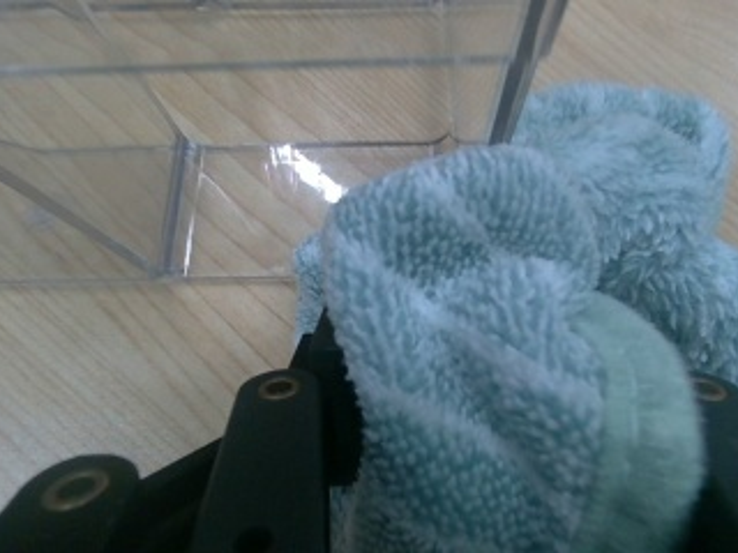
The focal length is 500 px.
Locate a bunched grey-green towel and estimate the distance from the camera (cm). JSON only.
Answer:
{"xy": [619, 231], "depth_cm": 8.9}

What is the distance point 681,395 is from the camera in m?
0.064

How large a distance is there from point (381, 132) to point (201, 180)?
0.055 m

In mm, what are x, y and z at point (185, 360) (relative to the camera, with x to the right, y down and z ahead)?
(-47, 22, 134)

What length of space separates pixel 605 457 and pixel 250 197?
0.117 metres

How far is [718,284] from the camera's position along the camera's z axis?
0.279ft

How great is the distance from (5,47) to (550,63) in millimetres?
177

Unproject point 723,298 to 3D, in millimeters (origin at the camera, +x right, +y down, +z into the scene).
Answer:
(63, 4, 84)

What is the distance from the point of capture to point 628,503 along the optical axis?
2.39 inches

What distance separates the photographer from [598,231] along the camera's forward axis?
0.291 ft

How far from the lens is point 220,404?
0.130m

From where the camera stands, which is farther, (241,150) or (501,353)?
(241,150)

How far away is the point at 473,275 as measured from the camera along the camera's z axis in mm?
76

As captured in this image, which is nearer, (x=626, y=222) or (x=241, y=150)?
(x=626, y=222)

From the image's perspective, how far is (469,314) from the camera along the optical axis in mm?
73

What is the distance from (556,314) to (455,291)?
0.015m

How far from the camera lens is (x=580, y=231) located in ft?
0.263

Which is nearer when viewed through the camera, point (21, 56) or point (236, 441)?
point (236, 441)
